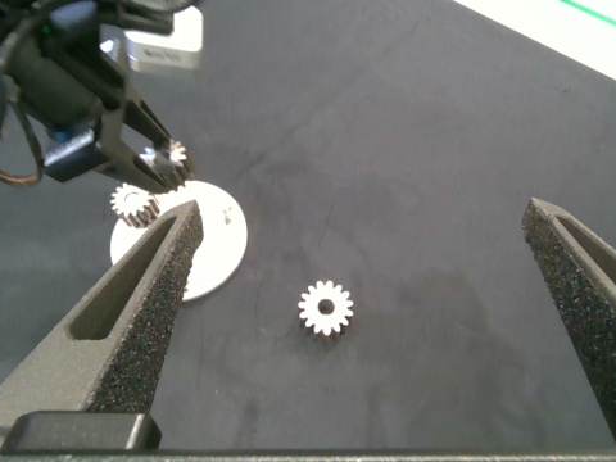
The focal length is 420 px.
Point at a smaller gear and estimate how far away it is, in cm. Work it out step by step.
Pixel: (325, 315)
Opposite edges: (325, 282), (325, 336)
Span in the image = 336 - 282 = 54 px
Actual span ≈ 5.2 cm
Depth = focal length * actual span / span in the image = 420 * 5.2 / 54 = 40.4 cm
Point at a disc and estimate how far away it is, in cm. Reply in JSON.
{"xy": [220, 254], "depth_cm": 42.5}
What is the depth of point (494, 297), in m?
0.421
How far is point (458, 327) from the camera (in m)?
0.405
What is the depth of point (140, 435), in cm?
6.1
